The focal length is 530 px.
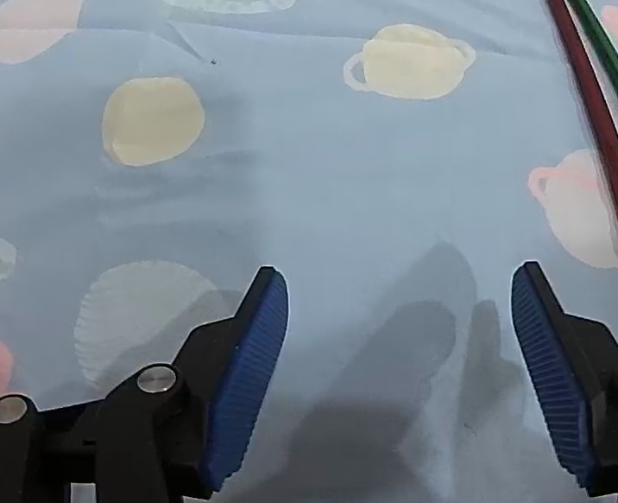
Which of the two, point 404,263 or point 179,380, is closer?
point 179,380

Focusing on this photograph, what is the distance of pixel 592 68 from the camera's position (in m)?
0.160

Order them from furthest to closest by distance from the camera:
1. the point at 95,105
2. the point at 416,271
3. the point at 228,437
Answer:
the point at 95,105, the point at 416,271, the point at 228,437

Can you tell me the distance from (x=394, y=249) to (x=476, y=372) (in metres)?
0.041

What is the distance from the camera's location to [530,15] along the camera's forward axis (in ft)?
0.567

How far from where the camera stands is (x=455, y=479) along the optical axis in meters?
0.126

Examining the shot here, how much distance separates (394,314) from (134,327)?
72 mm

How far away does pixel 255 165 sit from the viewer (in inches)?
6.19

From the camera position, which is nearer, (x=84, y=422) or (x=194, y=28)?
(x=84, y=422)

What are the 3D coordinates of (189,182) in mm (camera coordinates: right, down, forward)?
(-36, -19, 156)

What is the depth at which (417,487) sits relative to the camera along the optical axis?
0.126m

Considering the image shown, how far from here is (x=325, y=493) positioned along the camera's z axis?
12.7 centimetres

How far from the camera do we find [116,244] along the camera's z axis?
0.495ft

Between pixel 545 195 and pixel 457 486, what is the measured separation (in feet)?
0.293

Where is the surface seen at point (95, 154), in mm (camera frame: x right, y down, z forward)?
(-70, -28, 161)

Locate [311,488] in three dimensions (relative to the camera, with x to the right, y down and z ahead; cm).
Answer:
(-0.2, 6.1, 12.8)

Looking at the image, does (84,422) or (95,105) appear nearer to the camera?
(84,422)

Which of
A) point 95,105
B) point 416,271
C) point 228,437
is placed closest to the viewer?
point 228,437

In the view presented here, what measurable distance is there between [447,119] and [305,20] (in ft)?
0.207

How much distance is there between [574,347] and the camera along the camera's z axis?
0.086 m

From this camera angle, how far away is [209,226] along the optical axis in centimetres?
15.1

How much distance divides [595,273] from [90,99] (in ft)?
0.565
